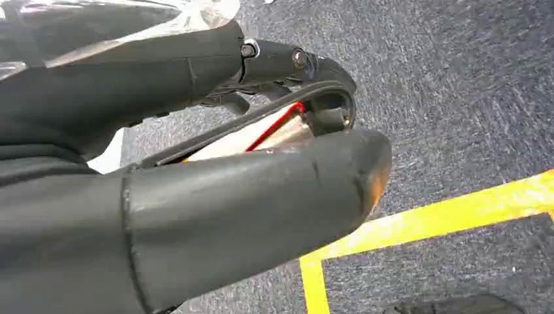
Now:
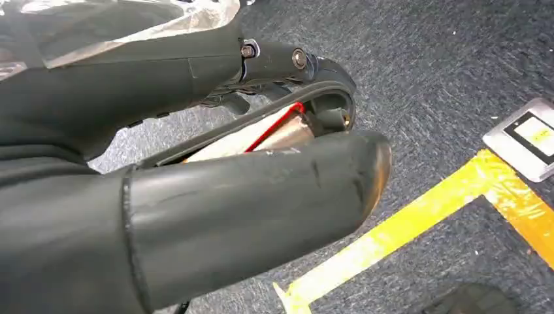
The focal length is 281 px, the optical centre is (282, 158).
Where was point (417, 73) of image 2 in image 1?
[521, 48]
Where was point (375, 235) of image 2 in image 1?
[407, 218]
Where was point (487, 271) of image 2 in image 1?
[518, 290]
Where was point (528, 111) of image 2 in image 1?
out of view
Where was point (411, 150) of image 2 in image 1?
[477, 142]
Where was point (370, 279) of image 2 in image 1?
[388, 257]
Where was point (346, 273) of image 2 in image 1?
[367, 244]
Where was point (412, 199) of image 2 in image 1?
[460, 193]
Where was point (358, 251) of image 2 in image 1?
[385, 228]
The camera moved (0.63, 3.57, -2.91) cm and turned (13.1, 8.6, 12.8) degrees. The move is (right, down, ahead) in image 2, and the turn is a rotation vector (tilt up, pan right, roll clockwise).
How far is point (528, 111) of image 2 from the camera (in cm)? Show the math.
In image 1: out of view, so can't triangulate
Depth by eye ≈ 49.6 cm
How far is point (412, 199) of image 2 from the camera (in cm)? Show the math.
In image 1: (460, 193)
Lens distortion: small
Corrected for the turn = (460, 193) rotated by (-13.1, -8.6, -12.8) degrees = (421, 220)
Parallax in y = 220 − 199 = 21 px
Pixels from centre = 220 − 158 = 62 px
Depth = (focal length × move down − pixels from centre × move ahead) / parallax = (281 × 3.57 − 62 × (-2.91)) / 21 = (1003.17 − (-180.42)) / 21 = 1183.59 / 21 = 56.4 cm
